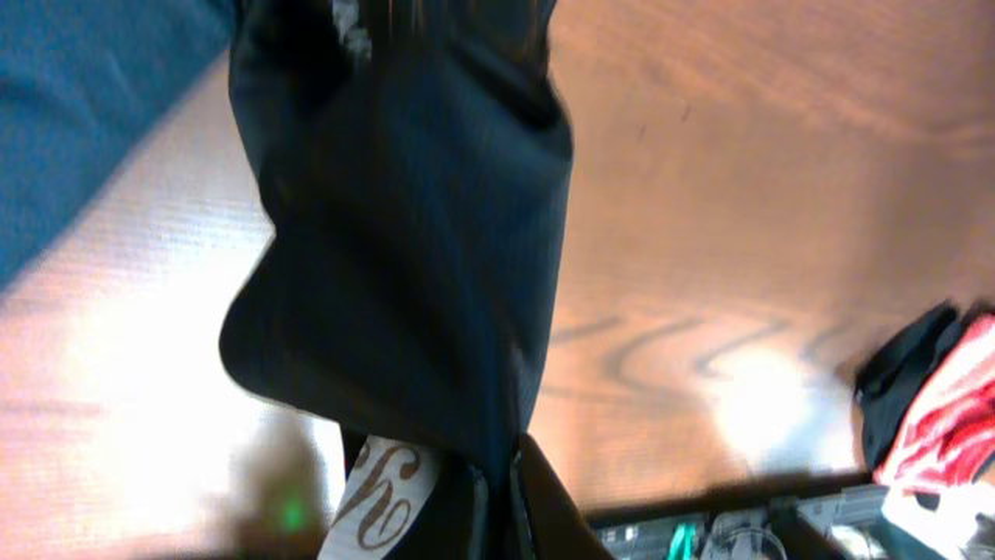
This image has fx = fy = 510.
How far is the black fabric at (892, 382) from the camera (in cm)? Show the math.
True size ≈ 17.0 cm
Opposite edges: (863, 429), (941, 304)
Size in the image = √((941 - 863)² + (429 - 304)²) = 147 px
Depth = focal length · true size / size in the image = 510 · 17.0 / 147 = 59.0 cm
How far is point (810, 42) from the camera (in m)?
0.39
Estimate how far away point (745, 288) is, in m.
0.46
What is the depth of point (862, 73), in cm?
42.0
